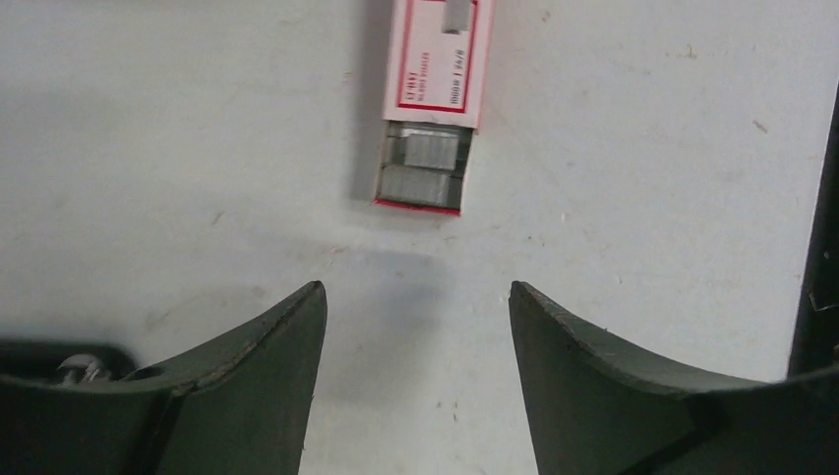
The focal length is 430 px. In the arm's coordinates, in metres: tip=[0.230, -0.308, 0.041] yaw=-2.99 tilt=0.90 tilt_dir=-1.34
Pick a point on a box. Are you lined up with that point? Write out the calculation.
Box: at (441, 29)
Spot straight below the gripper: (425, 282)
Gap right in the picture ≈ 0.009 m
Gap up in the picture ≈ 0.098 m
Picture right, in the arm's axes = (cos(yaw), sin(yaw)) = (cos(-2.99), sin(-2.99)) = (-0.989, -0.151)
Picture up, in the arm's axes = (-sin(yaw), cos(yaw)) = (0.151, -0.989)
Move = gap right * picture right + gap up * picture up = 0.009 * (-0.989, -0.151) + 0.098 * (0.151, -0.989) = (0.006, -0.098) m
Goal = tip + move = (0.230, -0.308) + (0.006, -0.098) = (0.236, -0.406) m
Distance to move = sqrt(0.006^2 + (-0.098)^2) = 0.098 m
Lined up (within 0.02 m)? 0.098 >= 0.02, so no
